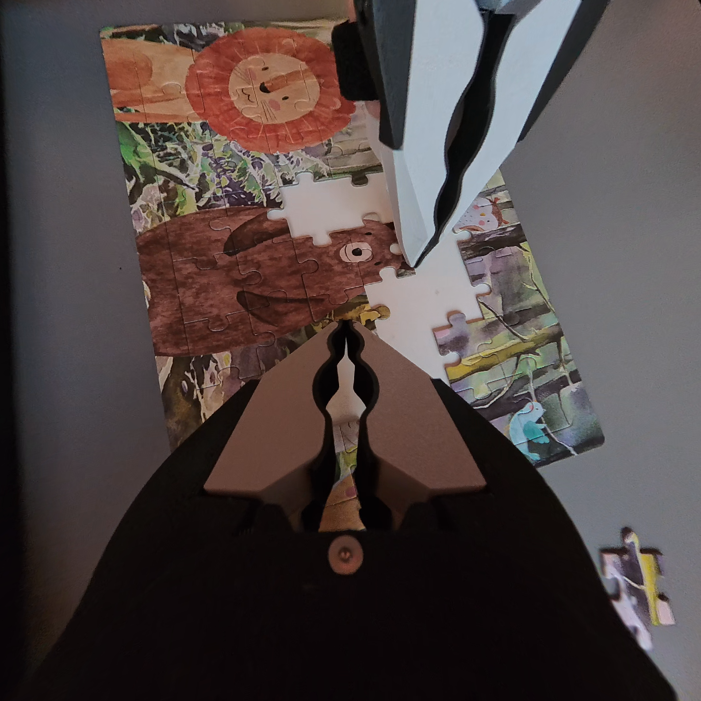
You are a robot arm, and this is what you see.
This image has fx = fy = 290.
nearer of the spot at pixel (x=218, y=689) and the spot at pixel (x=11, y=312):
The spot at pixel (x=218, y=689)
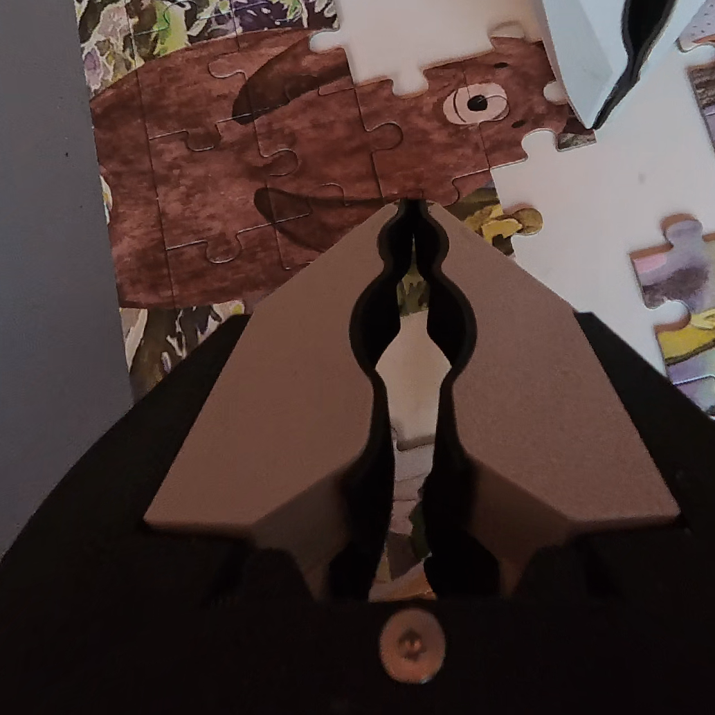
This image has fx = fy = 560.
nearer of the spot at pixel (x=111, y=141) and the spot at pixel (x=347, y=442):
The spot at pixel (x=347, y=442)
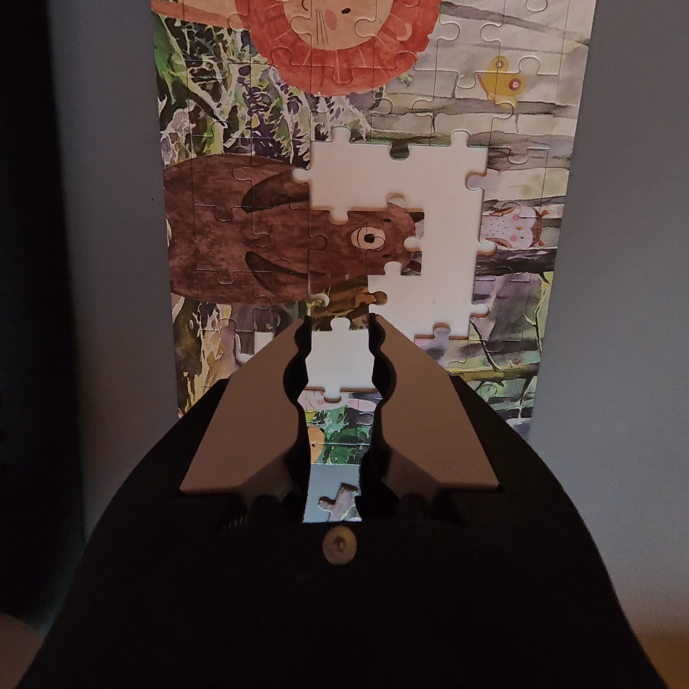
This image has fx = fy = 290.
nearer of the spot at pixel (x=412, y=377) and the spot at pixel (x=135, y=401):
The spot at pixel (x=412, y=377)
